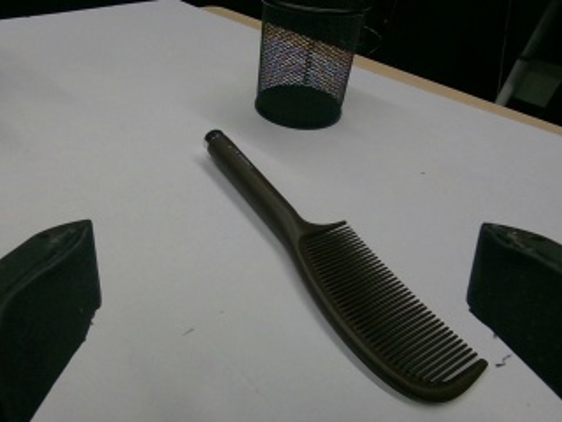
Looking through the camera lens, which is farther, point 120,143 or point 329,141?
point 329,141

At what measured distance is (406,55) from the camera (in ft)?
6.46

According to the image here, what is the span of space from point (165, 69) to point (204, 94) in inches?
3.00

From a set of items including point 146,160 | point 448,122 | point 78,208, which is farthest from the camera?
point 448,122

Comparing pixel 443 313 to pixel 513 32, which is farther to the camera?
pixel 513 32

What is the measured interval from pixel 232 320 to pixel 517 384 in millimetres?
136

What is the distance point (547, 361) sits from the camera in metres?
0.08

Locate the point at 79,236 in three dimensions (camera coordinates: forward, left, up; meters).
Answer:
(0.076, 0.042, -0.005)

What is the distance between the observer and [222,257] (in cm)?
21.9

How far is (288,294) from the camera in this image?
206mm

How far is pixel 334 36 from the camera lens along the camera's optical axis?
0.30 meters

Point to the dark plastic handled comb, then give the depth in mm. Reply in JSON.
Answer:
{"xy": [353, 282], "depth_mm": 205}

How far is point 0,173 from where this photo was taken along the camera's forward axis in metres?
0.25

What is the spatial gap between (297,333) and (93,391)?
0.310 ft

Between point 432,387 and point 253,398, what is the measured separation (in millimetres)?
77

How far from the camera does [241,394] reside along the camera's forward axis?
162 millimetres

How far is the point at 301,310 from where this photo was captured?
19.9 centimetres

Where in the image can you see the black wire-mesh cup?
[308, 58]

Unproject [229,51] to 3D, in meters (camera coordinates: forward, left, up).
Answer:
(0.475, 0.066, 0.200)
